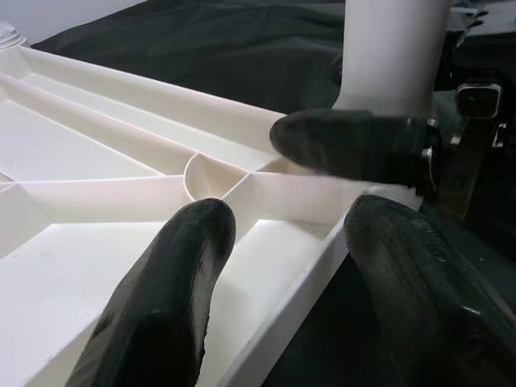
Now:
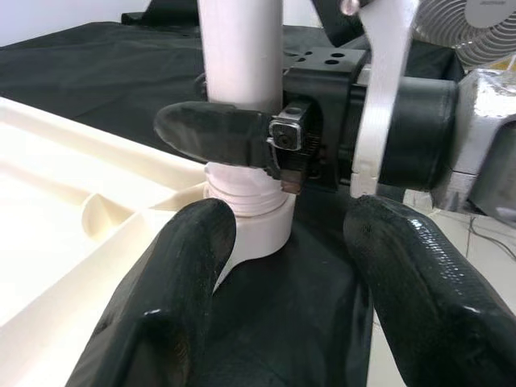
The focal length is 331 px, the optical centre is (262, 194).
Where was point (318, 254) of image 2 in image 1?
[467, 248]
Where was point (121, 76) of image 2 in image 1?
[207, 38]
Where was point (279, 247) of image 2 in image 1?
hidden
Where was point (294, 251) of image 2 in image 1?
hidden
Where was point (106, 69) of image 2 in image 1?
[192, 33]
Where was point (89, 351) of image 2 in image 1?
on the gripper
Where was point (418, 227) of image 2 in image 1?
on the gripper
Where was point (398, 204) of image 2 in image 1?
on the gripper
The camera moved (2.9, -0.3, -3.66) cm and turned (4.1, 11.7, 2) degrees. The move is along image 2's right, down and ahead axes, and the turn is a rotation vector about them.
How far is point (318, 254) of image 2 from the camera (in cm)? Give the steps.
Match in image 1: (467, 248)
Lens distortion: small
With the camera's turn undone = (467, 248) rotated by (-4.1, -11.7, -2) degrees = (387, 261)
Shift in x = 387 - 318 = 69 px
Pixels from centre = 387 - 262 = 125 px
Depth = (focal length * move right - pixels from centre * move ahead) / shift = (331 * 2.9 - 125 * (-3.66)) / 69 = (959.9 - (-457.5)) / 69 = 1417.4 / 69 = 20.5 cm
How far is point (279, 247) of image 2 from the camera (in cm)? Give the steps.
Match in image 1: hidden, so can't triangulate
Depth ~ 20.3 cm
